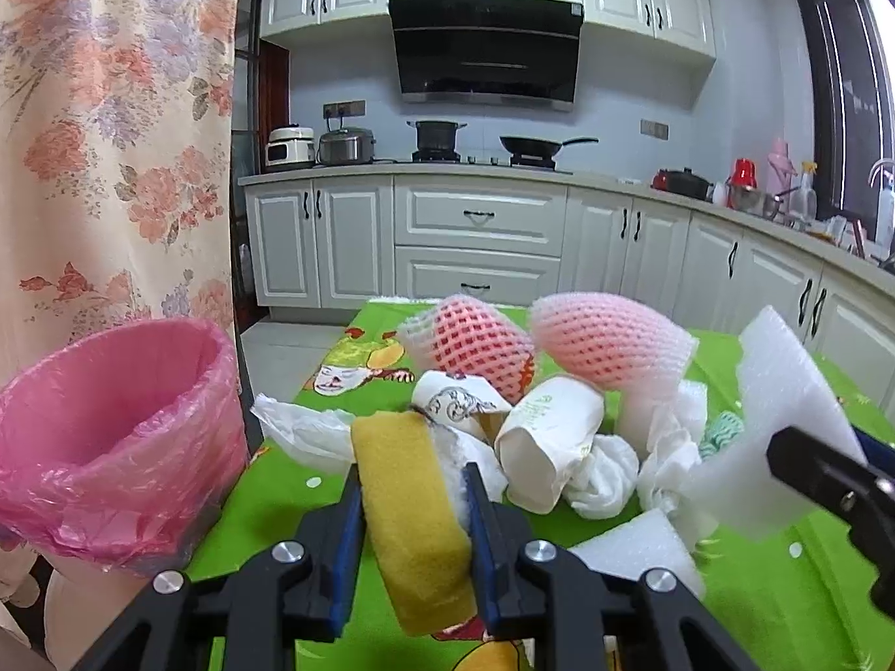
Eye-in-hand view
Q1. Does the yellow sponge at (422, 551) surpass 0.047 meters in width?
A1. No

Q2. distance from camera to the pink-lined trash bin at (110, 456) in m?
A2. Approx. 0.155 meters

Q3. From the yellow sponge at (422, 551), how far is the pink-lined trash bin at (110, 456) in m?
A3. Approx. 0.165 meters

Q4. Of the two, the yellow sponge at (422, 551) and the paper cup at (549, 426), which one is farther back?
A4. The paper cup

